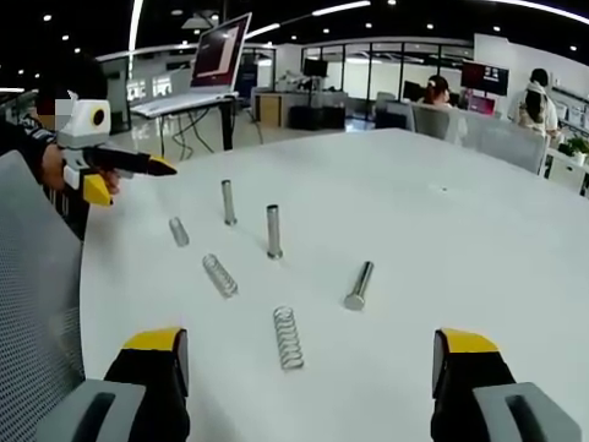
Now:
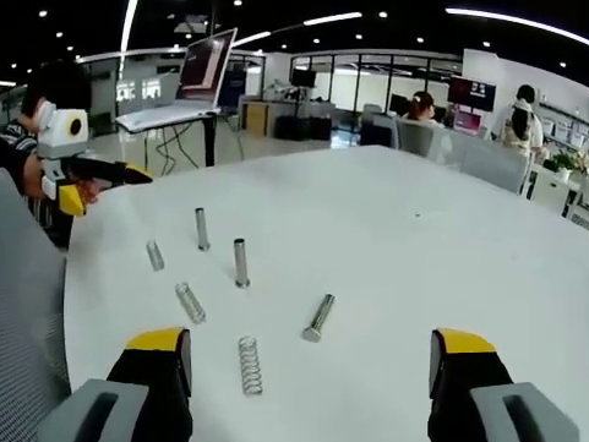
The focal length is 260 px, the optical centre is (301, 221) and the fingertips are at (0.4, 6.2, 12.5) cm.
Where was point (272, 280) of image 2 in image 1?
[306, 251]
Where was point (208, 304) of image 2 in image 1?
[239, 276]
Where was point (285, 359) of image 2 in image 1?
[326, 329]
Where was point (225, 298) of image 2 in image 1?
[257, 269]
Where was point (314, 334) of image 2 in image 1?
[357, 301]
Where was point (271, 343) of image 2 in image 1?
[310, 313]
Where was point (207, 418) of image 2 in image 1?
[235, 398]
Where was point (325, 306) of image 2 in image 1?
[365, 273]
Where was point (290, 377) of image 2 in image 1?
[333, 348]
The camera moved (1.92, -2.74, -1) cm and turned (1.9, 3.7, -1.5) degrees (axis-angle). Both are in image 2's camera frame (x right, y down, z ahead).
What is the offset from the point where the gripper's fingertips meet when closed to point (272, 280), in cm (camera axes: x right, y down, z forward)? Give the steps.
Same point in image 1: (306, 251)
Lens distortion: too large to triangulate
Depth by eye ≈ 30.1 cm
Right of the camera ≈ -3.5 cm
Down from the camera ≈ 7.1 cm
Offset = (right, down, depth) − fingertips = (-3.5, 7.1, 30.1) − (0.4, 6.2, 12.5) = (-3.9, 0.9, 17.6) cm
Between the fingers? no
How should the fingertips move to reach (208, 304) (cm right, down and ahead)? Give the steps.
Same point in image 1: (239, 276)
Lens distortion: too large to triangulate
Depth by eye ≈ 25.7 cm
Right of the camera ≈ -10.0 cm
Down from the camera ≈ 8.9 cm
Offset = (right, down, depth) − fingertips = (-10.0, 8.9, 25.7) − (0.4, 6.2, 12.5) = (-10.4, 2.7, 13.2) cm
Between the fingers? no
